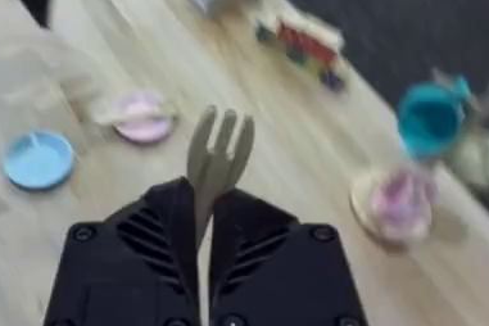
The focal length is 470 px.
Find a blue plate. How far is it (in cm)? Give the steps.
Pixel: (37, 159)
Edge pixels: (4, 160), (72, 160)
Size in pixels = 72 − 4 = 68 px
Actual size ≈ 7.8 cm
Depth = focal length × actual size ÷ size in pixels = 470 × 7.8 ÷ 68 = 53.9 cm
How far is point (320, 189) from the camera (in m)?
0.583
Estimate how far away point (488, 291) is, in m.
0.533
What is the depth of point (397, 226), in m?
0.554
